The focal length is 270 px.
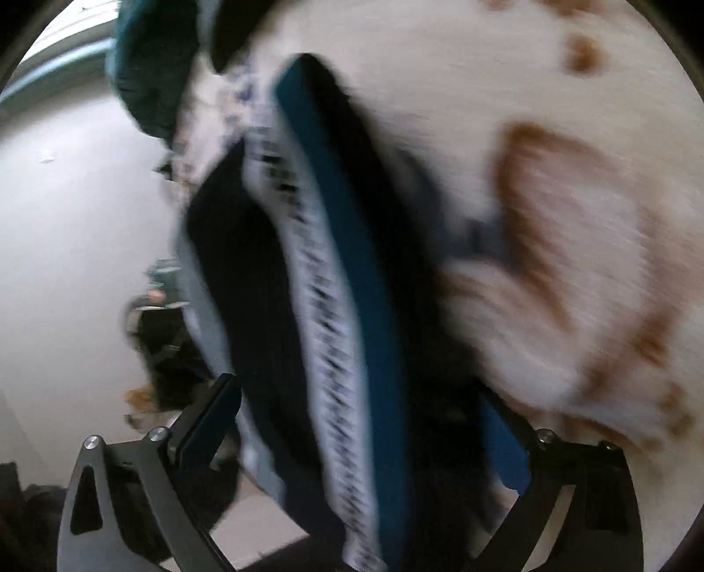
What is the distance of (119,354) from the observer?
1423 millimetres

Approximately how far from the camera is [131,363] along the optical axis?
148.8 centimetres

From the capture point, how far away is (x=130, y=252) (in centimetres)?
135.9

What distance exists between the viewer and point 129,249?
1347 mm

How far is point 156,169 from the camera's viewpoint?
1.318 metres

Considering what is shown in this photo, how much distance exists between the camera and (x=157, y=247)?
4.906ft
